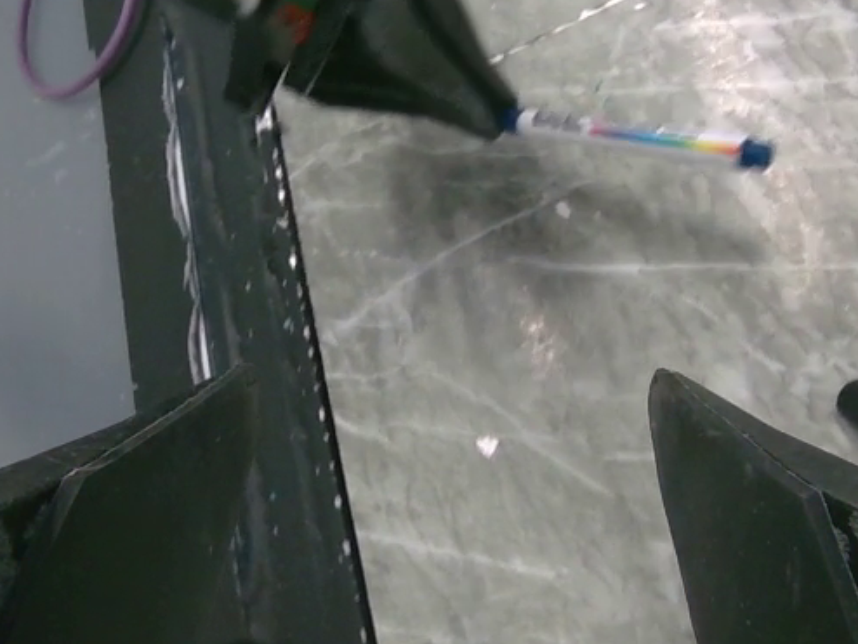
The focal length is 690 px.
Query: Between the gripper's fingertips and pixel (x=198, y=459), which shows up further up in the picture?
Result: the gripper's fingertips
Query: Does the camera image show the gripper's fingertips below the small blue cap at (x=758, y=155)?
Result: yes
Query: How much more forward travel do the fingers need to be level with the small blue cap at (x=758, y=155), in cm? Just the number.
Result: 9.0
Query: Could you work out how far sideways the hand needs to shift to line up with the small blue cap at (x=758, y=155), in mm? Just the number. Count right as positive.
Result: +93
